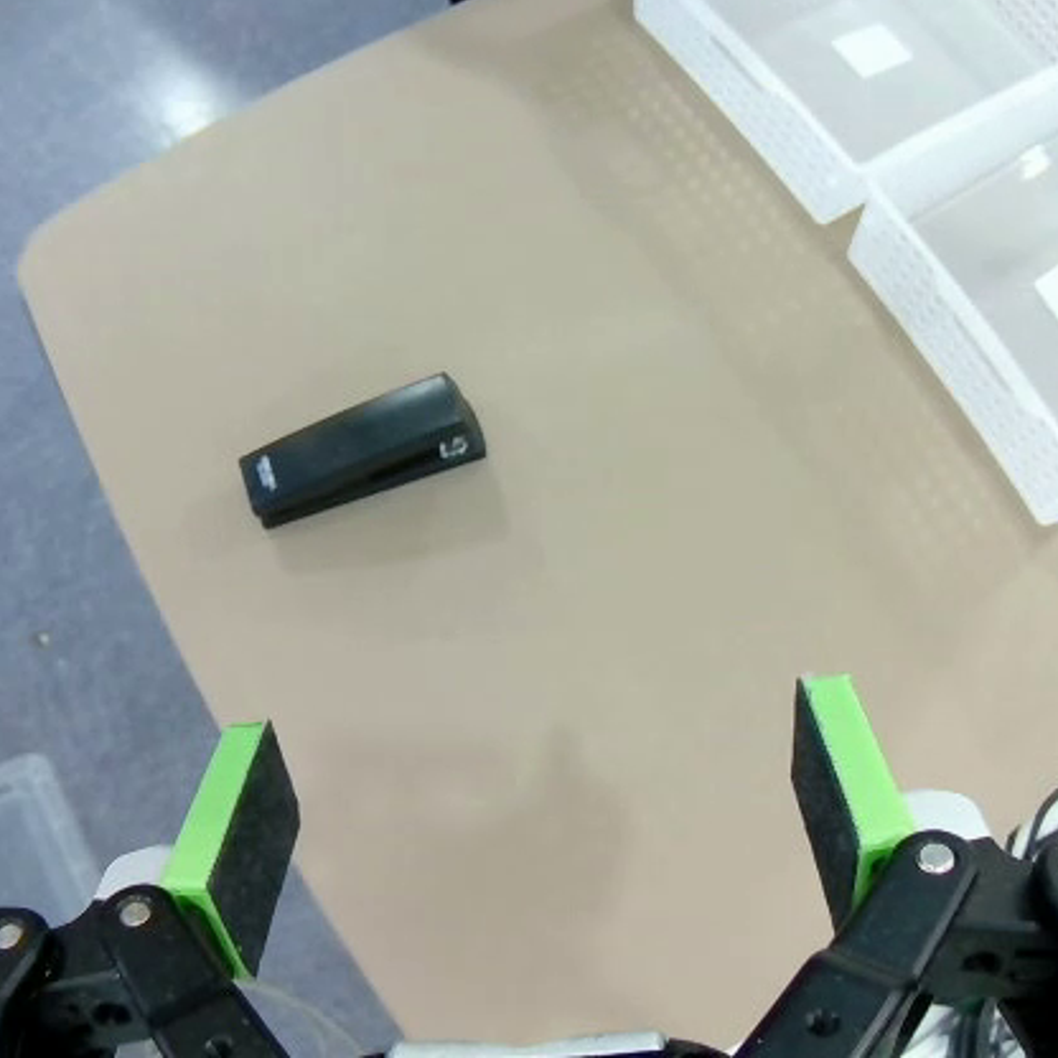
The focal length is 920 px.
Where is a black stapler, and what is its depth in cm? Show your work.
Pixel: (410, 433)
Endpoints: (247, 487), (474, 412)
Size in pixels = √((474 - 247)² + (487 - 412)²) = 239 px
Actual size ≈ 11.5 cm
Depth = focal length × actual size / size in pixels = 920 × 11.5 / 239 = 44.3 cm
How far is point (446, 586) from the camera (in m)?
0.453
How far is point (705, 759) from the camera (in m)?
0.421
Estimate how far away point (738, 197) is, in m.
0.513
